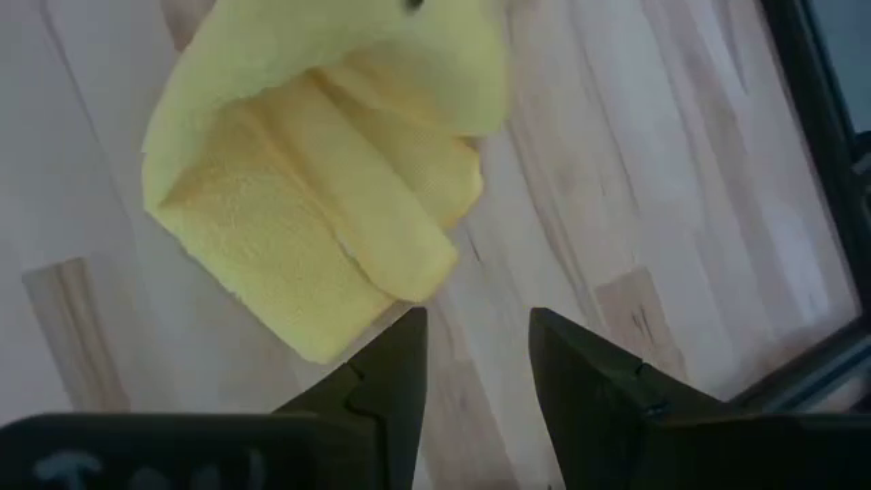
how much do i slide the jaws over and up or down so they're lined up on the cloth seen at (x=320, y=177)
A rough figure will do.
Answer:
Left 7 cm, then up 1 cm.
